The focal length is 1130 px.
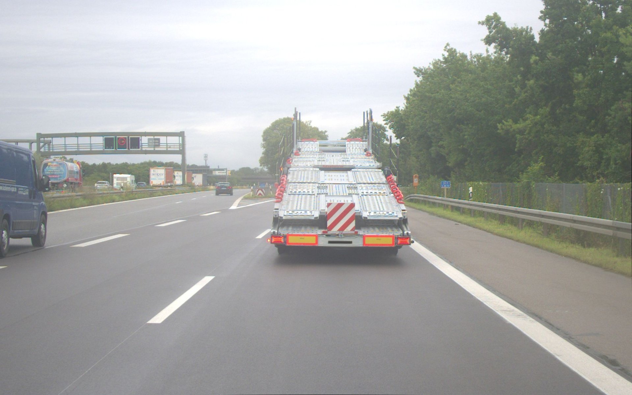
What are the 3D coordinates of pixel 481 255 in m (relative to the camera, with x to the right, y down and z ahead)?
(3.37, 1.23, 22.72)

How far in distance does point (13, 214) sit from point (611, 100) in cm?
2756

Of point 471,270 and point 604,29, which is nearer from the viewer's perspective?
point 471,270

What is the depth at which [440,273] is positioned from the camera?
59.4 feet

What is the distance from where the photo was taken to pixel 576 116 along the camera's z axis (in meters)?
47.4

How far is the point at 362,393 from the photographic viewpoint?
7980 millimetres

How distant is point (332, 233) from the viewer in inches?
778

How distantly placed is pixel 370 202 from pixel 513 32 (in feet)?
85.9

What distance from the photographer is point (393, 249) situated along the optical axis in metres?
19.5

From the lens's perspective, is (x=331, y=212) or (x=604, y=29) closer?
(x=331, y=212)

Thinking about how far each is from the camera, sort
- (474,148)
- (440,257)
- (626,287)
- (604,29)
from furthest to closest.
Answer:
(474,148), (604,29), (440,257), (626,287)

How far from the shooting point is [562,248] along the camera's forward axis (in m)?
25.0

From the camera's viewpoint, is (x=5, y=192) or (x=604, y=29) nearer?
(x=5, y=192)

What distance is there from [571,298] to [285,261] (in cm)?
671

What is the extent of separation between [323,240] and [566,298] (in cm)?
586

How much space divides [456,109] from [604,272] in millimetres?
58816

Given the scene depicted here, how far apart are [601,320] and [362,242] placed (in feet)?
24.7

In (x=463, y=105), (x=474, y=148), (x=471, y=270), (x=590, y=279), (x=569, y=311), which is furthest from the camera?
(x=474, y=148)

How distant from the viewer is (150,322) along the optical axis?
11.6m

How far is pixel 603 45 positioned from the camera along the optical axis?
4394cm

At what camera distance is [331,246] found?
64.1ft

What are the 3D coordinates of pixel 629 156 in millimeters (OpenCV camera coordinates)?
(10835, -1258, 38741)

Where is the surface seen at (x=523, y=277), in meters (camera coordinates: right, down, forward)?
(3.27, 1.31, 17.61)
